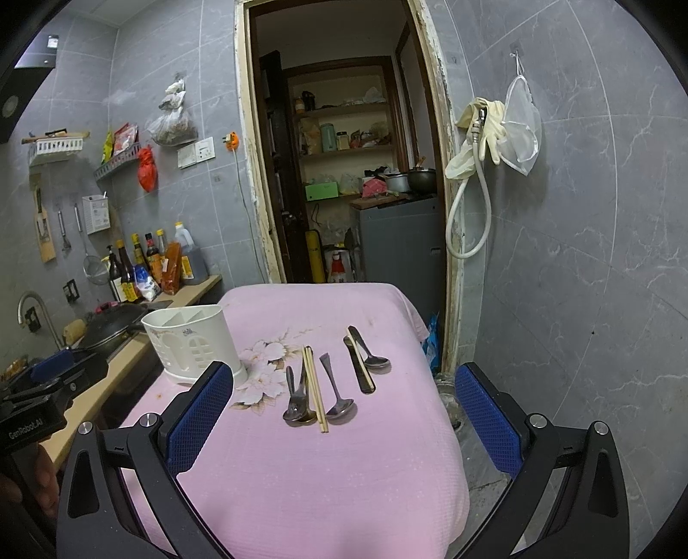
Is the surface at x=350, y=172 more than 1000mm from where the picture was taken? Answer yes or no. Yes.
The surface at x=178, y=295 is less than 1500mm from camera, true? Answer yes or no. Yes.
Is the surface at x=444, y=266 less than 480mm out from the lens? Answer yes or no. No.
